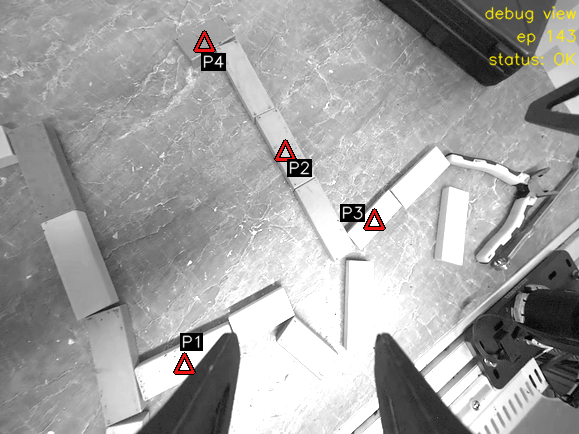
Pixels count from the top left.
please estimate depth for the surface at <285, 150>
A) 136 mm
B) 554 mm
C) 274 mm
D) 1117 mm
C) 274 mm
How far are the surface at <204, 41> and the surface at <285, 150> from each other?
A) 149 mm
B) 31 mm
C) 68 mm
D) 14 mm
A) 149 mm
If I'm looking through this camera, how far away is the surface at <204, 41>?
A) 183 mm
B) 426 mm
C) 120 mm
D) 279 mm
D) 279 mm
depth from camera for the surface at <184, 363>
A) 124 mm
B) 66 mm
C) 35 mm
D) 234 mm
D) 234 mm
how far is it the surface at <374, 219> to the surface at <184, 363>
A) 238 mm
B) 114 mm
A) 238 mm
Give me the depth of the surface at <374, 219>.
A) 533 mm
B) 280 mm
B) 280 mm
